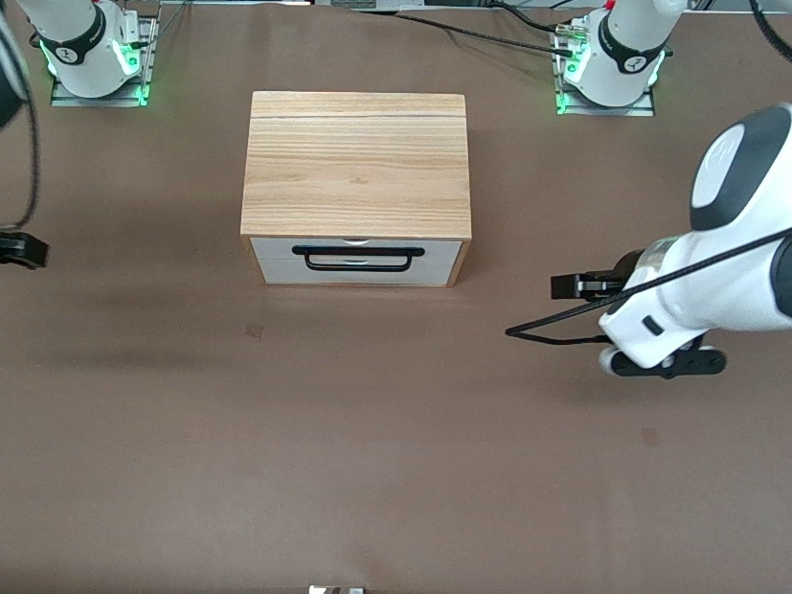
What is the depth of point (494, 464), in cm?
103.4
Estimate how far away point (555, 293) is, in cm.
71.6
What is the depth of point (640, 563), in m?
0.983
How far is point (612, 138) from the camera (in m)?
1.235
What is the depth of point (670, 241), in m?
0.561
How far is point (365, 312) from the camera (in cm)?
112.2
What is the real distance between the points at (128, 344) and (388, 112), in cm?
59.6
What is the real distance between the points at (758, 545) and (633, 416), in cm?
26.7
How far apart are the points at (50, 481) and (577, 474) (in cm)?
86.8
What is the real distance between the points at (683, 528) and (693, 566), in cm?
5.8
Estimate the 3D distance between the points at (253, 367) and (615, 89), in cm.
88.0
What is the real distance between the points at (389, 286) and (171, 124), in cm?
55.4
